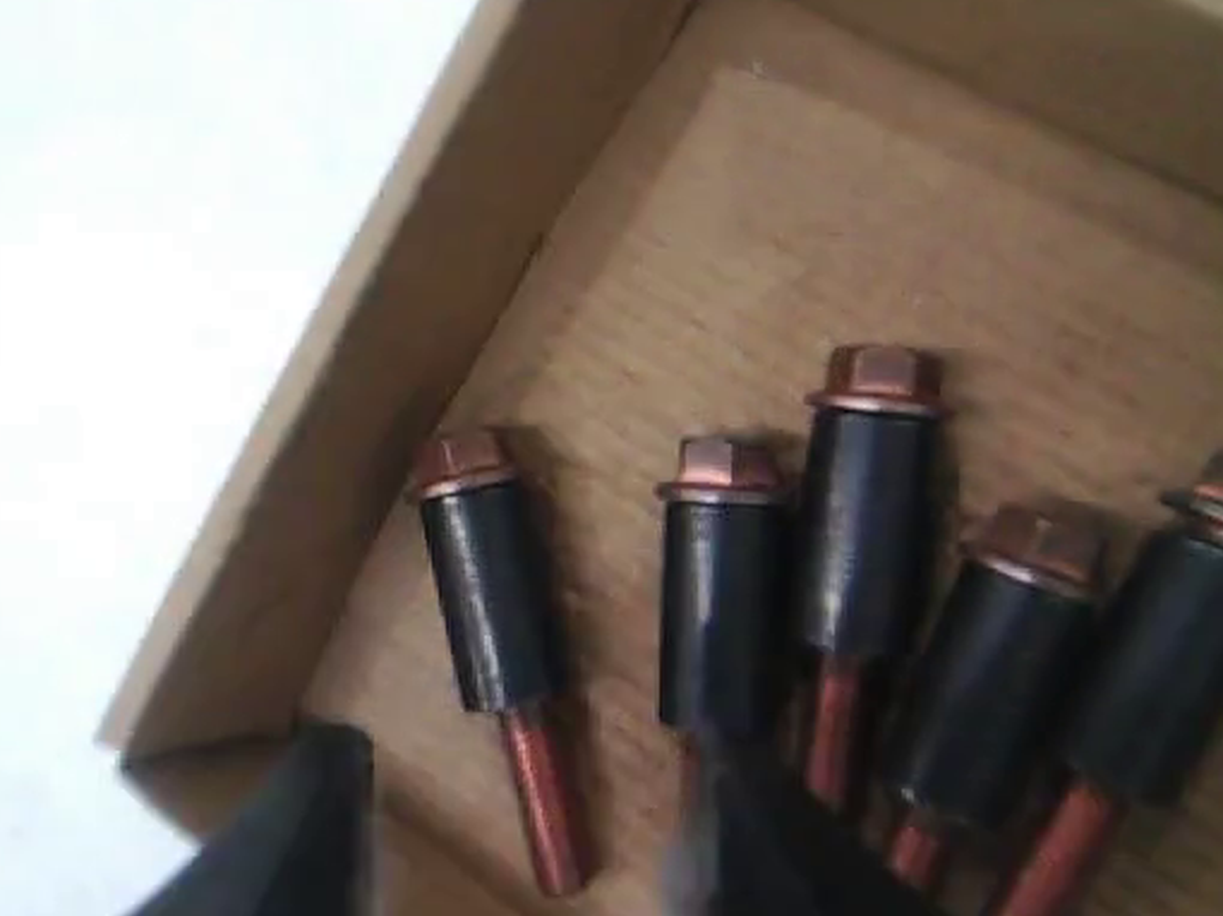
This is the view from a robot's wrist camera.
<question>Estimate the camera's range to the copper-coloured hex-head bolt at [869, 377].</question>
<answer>Around 7 inches.</answer>
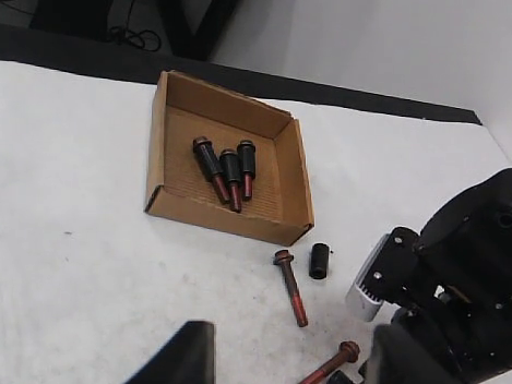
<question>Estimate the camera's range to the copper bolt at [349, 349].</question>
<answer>Around 19 inches.</answer>
